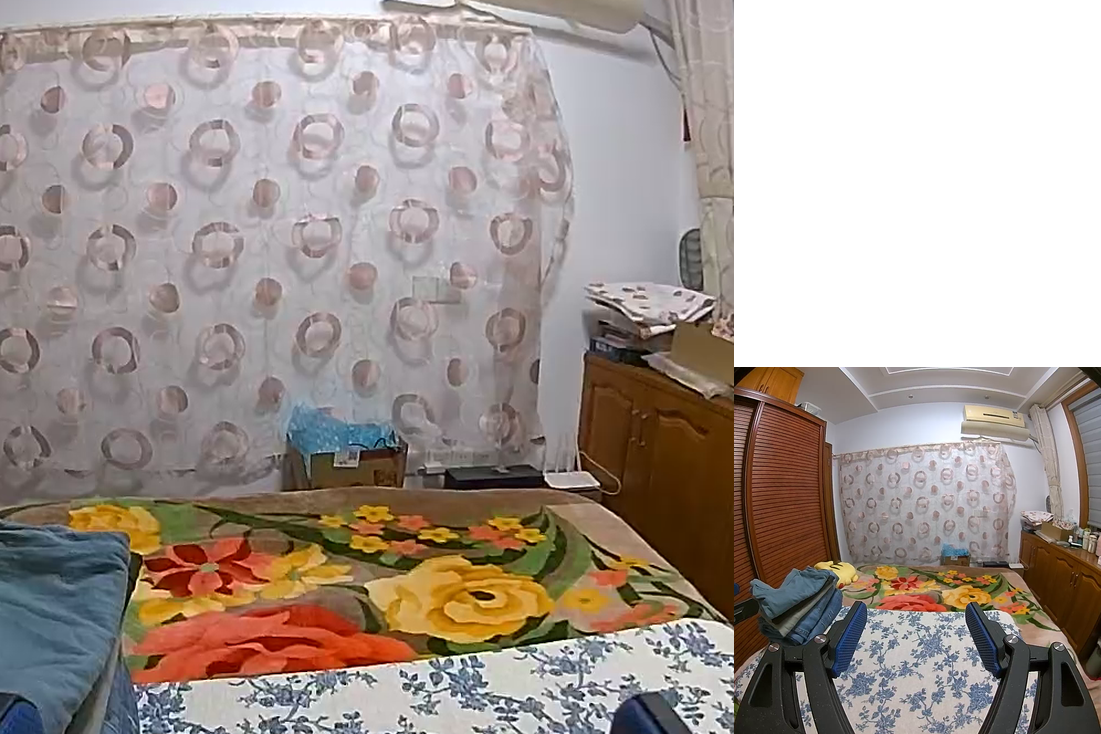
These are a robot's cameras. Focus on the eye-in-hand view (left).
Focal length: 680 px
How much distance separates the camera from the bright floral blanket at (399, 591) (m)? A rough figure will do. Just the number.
1.1

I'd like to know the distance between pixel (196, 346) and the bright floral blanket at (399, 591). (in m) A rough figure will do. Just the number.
1.2

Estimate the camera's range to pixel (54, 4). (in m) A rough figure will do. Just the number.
1.7

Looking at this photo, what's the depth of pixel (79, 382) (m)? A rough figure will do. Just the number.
1.9

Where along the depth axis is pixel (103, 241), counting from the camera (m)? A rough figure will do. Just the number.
1.9

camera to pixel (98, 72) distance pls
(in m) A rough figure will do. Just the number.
1.8

